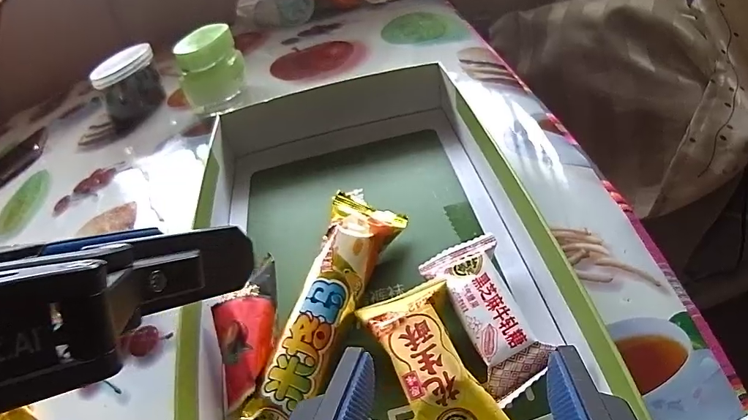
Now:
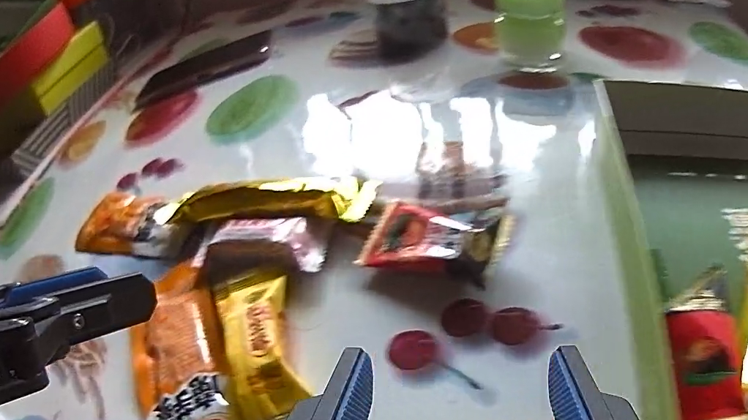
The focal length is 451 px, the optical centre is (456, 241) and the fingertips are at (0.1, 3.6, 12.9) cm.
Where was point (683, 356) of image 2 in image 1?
[223, 344]
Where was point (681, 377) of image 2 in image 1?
[223, 361]
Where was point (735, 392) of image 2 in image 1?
[251, 368]
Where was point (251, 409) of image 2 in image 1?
out of view
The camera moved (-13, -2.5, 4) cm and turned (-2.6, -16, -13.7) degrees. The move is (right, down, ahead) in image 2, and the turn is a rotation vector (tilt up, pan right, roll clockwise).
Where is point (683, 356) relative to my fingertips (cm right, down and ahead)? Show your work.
In image 1: (223, 344)
Lens distortion: too large to triangulate
Depth by eye: about 13.8 cm
Right of the camera: about 7.8 cm
Down from the camera: about 4.0 cm
Offset = (right, down, depth) - fingertips = (7.8, 4.0, 13.8) - (0.1, 3.6, 12.9) = (7.7, 0.4, 0.9) cm
Between the fingers? no
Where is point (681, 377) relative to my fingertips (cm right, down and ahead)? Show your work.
In image 1: (223, 361)
Lens distortion: too large to triangulate
Depth by eye: about 13.6 cm
Right of the camera: about 7.7 cm
Down from the camera: about 4.7 cm
Offset = (right, down, depth) - fingertips = (7.7, 4.7, 13.6) - (0.1, 3.6, 12.9) = (7.6, 1.1, 0.7) cm
Between the fingers? no
